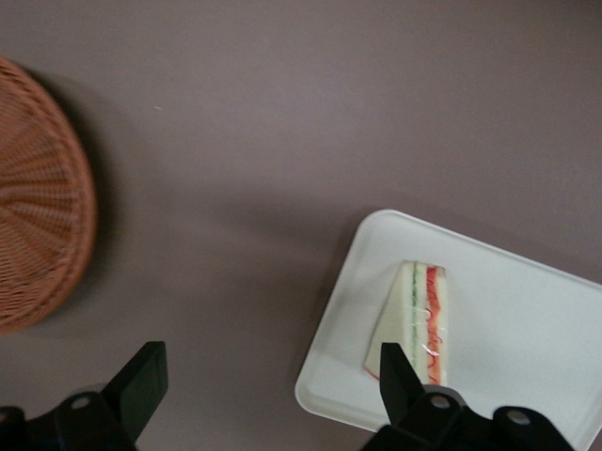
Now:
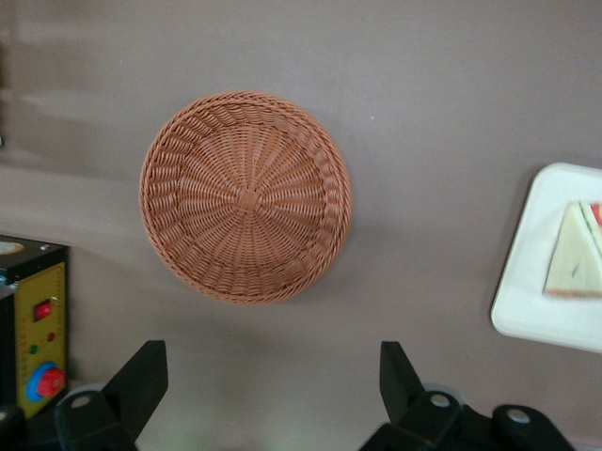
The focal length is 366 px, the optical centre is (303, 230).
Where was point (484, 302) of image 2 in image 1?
[291, 367]
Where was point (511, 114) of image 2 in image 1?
[340, 133]
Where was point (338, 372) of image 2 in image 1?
hidden
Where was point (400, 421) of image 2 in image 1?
on the gripper
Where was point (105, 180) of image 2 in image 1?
out of view
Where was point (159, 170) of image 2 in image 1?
out of view
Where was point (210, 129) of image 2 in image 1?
out of view
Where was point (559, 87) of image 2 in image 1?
[402, 110]
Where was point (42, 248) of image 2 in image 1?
out of view
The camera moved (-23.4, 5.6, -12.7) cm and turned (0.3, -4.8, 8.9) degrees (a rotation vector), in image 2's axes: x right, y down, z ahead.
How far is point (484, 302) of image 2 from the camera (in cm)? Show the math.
Match in image 1: (291, 367)
Lens distortion: small
Corrected for the turn = (291, 367) rotated by (-0.3, 4.8, -8.9) degrees = (343, 367)
Disparity in x = 343 − 484 = -141 px
Pixels from centre = 343 − 303 = 40 px
Depth = (focal length × move right − pixels from centre × move ahead) / disparity = (366 × (-23.4) − 40 × (-12.7)) / (-141) = (-8564.4 − (-508)) / (-141) = -8056.4 / (-141) = 57.1 cm
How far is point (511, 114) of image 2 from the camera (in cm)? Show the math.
Match in image 1: (340, 133)
Lens distortion: small
Corrected for the turn = (340, 133) rotated by (-0.3, 4.8, -8.9) degrees = (356, 127)
Disparity in x = 356 − 511 = -155 px
Pixels from centre = 356 − 303 = 53 px
Depth = (focal length × move right − pixels from centre × move ahead) / disparity = (366 × (-23.4) − 53 × (-12.7)) / (-155) = (-8564.4 − (-673.1)) / (-155) = -7891.3 / (-155) = 50.9 cm
